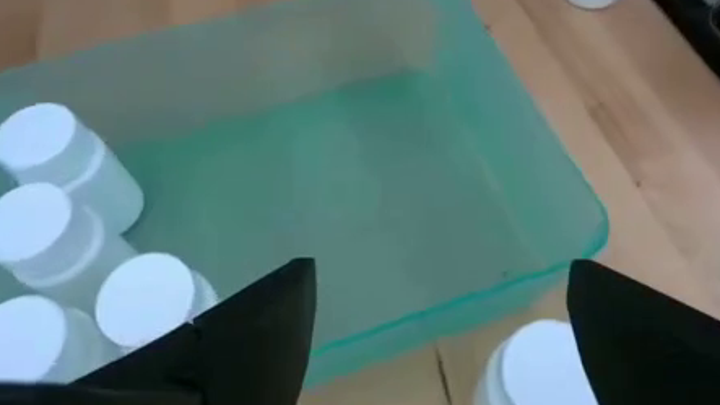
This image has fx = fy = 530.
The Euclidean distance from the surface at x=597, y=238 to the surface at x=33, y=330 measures 208 millimeters.
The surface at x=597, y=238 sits 200 millimeters from the camera.
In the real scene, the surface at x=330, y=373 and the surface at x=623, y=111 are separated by 233 millimeters, point to point.
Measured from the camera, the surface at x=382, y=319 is 255 millimeters away.
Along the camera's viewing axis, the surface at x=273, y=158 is 309 millimeters out.
